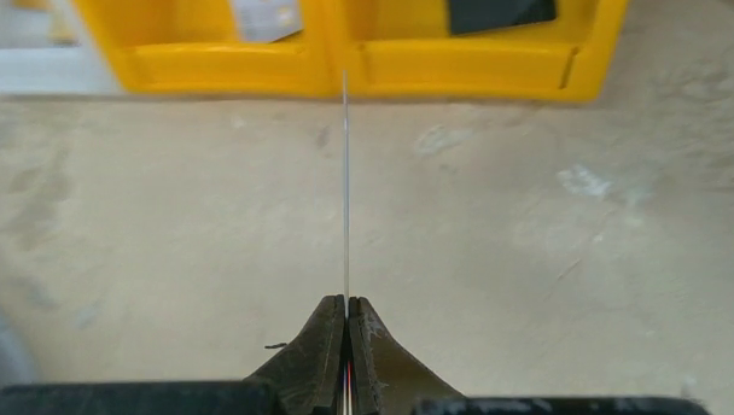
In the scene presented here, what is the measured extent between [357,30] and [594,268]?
0.539ft

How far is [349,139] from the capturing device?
0.952 feet

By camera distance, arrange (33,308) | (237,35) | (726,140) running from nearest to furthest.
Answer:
1. (726,140)
2. (237,35)
3. (33,308)

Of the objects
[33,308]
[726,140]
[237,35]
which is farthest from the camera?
[33,308]

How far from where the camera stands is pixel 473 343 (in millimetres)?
275

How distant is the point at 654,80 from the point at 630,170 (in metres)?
0.045

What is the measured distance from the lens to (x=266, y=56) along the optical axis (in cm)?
25.3

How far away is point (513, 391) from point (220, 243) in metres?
0.182

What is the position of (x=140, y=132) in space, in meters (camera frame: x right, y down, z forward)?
(-0.138, -0.046, 0.316)

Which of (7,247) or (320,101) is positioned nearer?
(320,101)

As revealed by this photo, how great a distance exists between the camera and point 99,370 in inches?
12.62

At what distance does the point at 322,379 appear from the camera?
0.276 feet

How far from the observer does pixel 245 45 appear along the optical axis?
255mm

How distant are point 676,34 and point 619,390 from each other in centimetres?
17.7

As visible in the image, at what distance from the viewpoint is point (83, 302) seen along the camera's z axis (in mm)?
323

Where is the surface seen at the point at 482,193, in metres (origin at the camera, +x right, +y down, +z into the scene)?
(0.060, -0.007, 0.275)

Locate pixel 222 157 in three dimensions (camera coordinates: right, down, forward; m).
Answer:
(-0.084, -0.029, 0.305)

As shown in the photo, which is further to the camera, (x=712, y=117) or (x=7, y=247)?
(x=7, y=247)

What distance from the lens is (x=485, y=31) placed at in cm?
27.1

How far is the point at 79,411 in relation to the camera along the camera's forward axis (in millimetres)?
31

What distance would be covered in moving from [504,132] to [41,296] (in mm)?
302

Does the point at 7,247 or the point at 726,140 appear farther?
the point at 7,247

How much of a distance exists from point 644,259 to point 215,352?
238 millimetres
